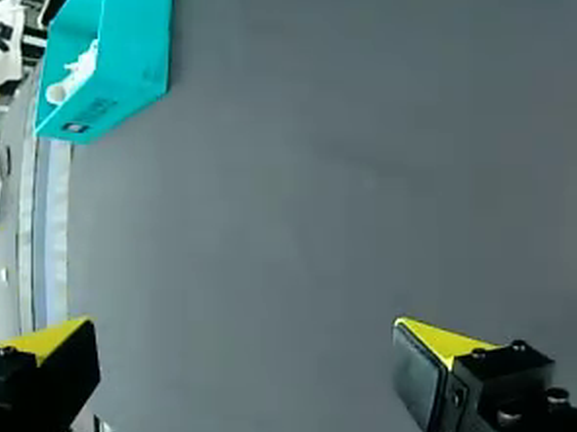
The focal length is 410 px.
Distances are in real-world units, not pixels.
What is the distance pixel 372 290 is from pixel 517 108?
214 millimetres

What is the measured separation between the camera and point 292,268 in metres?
0.458

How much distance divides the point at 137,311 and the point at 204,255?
22.4 cm

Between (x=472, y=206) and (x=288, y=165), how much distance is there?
0.217 m

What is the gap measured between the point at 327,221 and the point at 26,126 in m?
1.539

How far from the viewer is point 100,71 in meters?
0.556

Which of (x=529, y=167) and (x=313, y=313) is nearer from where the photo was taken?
(x=529, y=167)

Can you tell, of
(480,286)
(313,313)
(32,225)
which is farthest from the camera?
(32,225)

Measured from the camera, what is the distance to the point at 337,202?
1.387 feet

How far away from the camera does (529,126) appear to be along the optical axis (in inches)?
11.66

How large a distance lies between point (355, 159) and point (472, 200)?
0.426ft

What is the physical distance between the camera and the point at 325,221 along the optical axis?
43.1cm

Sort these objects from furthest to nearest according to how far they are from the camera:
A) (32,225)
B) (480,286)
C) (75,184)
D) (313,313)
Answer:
(32,225) > (75,184) > (313,313) > (480,286)

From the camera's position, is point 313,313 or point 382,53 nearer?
point 382,53

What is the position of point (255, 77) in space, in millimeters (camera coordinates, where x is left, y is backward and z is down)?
(42, -512, -180)

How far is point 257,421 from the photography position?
479 millimetres

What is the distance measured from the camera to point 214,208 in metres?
0.550

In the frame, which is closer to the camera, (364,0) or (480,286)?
(480,286)

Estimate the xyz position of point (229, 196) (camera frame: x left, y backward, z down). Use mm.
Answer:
(76, -531, -25)

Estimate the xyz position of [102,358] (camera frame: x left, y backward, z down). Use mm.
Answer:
(387, -779, 316)

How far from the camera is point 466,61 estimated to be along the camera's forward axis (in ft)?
1.087

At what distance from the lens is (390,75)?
0.384m

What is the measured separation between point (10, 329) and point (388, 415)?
1.743 metres
